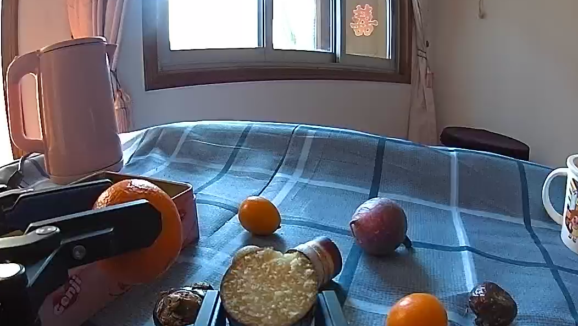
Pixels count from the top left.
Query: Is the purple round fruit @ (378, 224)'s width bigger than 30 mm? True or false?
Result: True.
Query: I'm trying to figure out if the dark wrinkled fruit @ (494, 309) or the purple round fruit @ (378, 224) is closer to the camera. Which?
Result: The dark wrinkled fruit.
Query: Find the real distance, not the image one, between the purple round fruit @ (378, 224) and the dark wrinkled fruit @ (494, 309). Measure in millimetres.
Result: About 119 mm.
